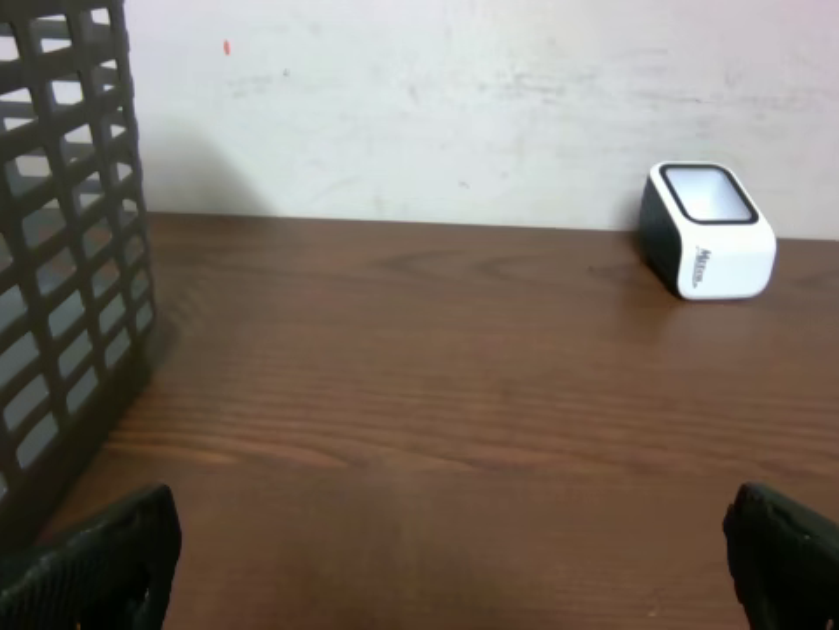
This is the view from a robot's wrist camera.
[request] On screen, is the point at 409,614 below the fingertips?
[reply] yes
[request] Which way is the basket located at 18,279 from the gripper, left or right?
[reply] left
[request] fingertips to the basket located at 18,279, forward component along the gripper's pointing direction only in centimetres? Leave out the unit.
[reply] 14.0
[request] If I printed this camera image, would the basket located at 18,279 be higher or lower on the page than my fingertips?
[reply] higher
